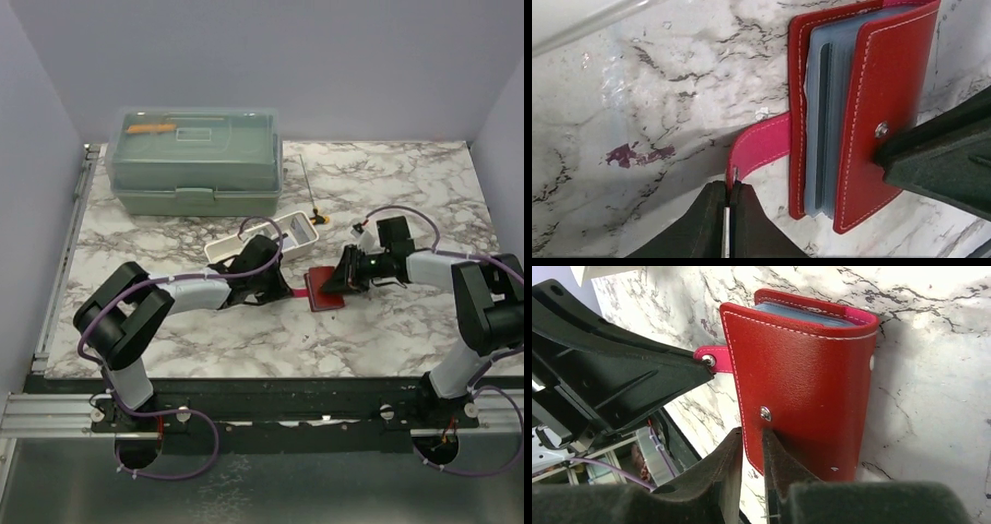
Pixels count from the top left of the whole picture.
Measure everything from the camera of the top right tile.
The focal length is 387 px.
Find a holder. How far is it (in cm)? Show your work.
Location: (892, 100)
Opposite edges: (807, 213), (850, 5)
Size in pixels = √((850 − 807)² + (213 − 5)²) = 212 px
True size ≈ 10.2 cm
Distance = focal length × true size / size in pixels = 387 × 10.2 / 212 = 18.6 cm
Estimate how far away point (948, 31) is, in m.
0.23
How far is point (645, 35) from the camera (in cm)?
12.3
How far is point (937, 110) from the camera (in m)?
0.26
